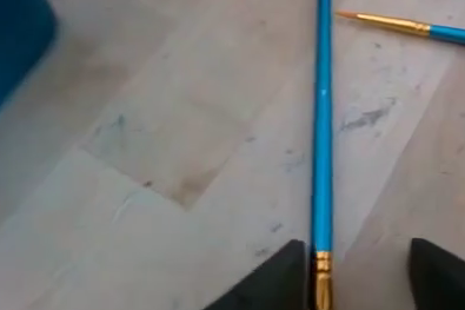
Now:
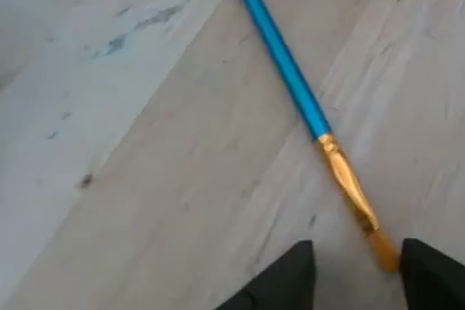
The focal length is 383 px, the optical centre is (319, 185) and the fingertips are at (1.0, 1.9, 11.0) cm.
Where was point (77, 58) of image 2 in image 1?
[279, 162]
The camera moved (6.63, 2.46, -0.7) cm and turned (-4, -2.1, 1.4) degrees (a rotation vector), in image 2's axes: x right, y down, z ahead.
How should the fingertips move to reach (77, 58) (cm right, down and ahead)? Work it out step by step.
In image 1: (279, 162)
Lens distortion: small
With the camera's turn undone = (279, 162) rotated by (4, 2.1, -1.4) degrees = (292, 136)
Disparity in x = 292 - 77 = 215 px
Pixels from centre = 292 - 319 = -27 px
Depth = (focal length * move right - pixels from centre * move ahead) / disparity = (383 * 6.63 - (-27) * (-0.7)) / 215 = (2539.29 - 18.9) / 215 = 2520.39 / 215 = 11.7 cm
Right of the camera = (x - centre x) * depth / focal length = (77 - 319) * 11.7 / 383 = -7.4 cm
Down from the camera = (y - centre y) * depth / focal length = (58 - 185) * 11.7 / 383 = -3.9 cm
Offset = (right, down, depth) - fingertips = (-7.4, -3.9, 11.7) - (1.0, 1.9, 11.0) = (-8.4, -5.8, 0.7) cm
Is that point where the fingertips would close? no
